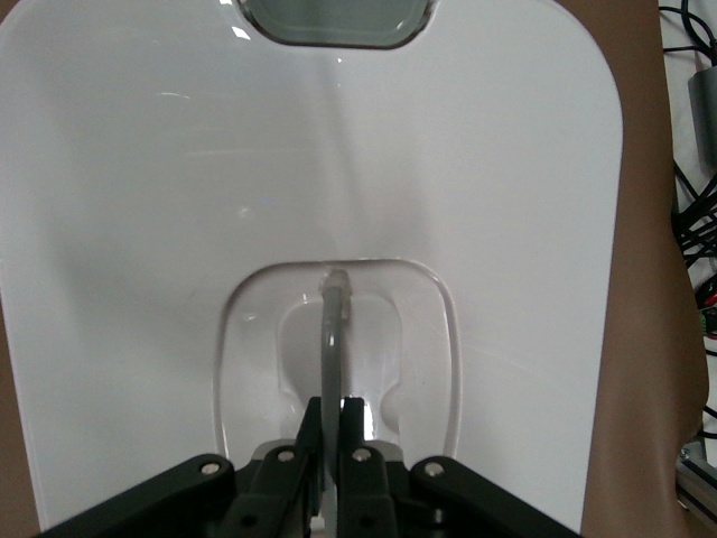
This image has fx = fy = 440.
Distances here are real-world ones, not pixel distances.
| pixel (644, 508) / pixel (195, 83) distance | 61.2 centimetres |
| pixel (644, 508) vs pixel (356, 341) depth delta | 18.2 centimetres |
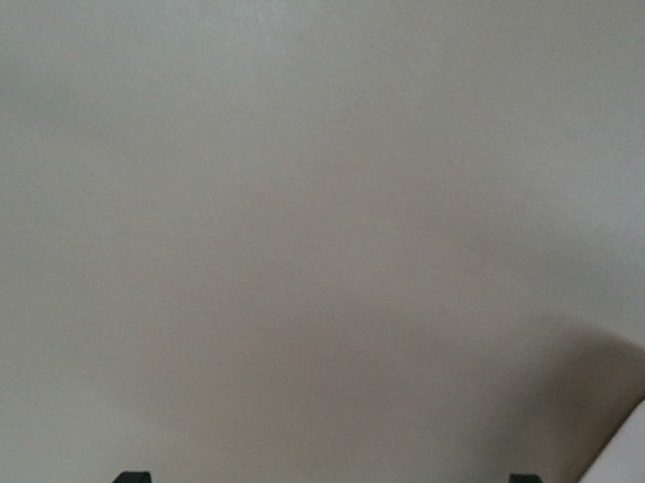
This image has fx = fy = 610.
| pixel (608, 346) / pixel (351, 327) distance | 23.1 centimetres |
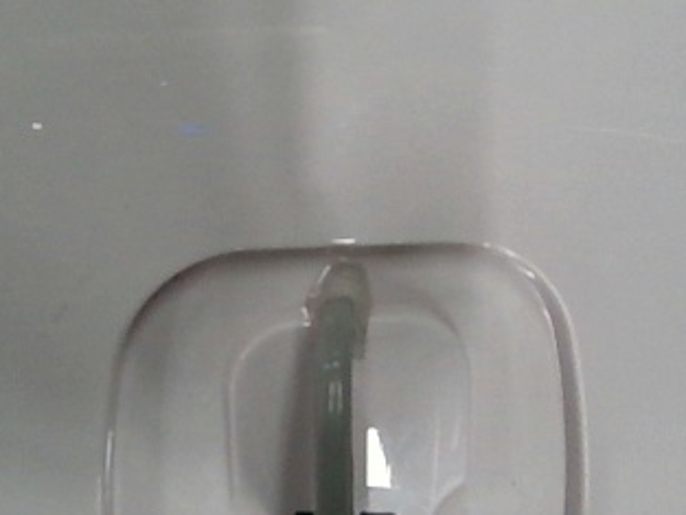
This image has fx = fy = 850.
| pixel (150, 452) / pixel (40, 246) distance | 5.6 centimetres |
